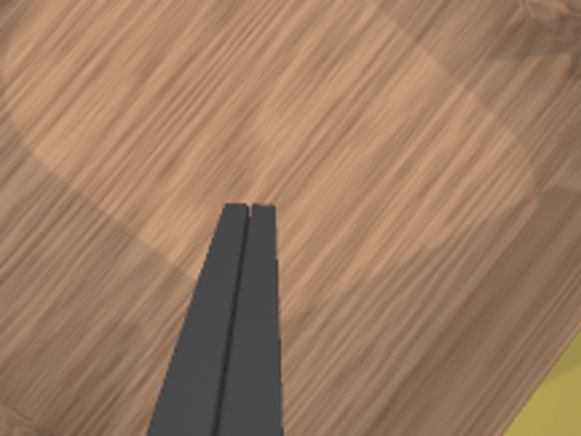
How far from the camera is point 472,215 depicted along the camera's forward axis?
24.8cm

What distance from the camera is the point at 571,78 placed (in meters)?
0.24

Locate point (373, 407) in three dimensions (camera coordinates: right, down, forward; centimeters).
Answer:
(3.6, 7.9, 25.7)

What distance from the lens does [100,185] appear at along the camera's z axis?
0.22m

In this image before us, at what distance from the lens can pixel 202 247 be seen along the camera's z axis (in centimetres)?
23.0

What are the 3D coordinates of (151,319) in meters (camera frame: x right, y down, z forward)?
(-0.054, 0.038, 0.232)

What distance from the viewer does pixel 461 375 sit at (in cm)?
22.9

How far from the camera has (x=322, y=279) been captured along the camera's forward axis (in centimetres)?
24.2

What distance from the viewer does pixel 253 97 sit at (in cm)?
22.2

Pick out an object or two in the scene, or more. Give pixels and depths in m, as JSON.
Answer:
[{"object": "bin", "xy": [145, 62], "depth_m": 0.212}]

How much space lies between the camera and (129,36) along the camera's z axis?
20.9 centimetres
